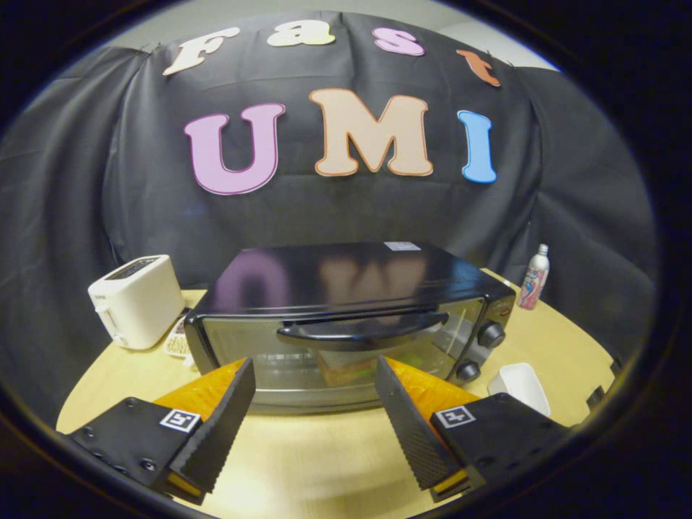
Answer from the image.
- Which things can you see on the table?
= Toaster oven, white toaster, spray can, white container.
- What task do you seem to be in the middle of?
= Probably opening or using the toaster oven.
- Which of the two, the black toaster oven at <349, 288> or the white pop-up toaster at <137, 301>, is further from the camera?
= white pop-up toaster
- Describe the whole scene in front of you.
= A black toaster oven sits on a light-coloured table, with a white toaster on the left and a spray can and a white container on the right. Behind it hangs a dark curtain with colourful letters spelling 'Fast UMI'. My two gripper fingers, with orange parts and small square markers, reach in from the bottom.
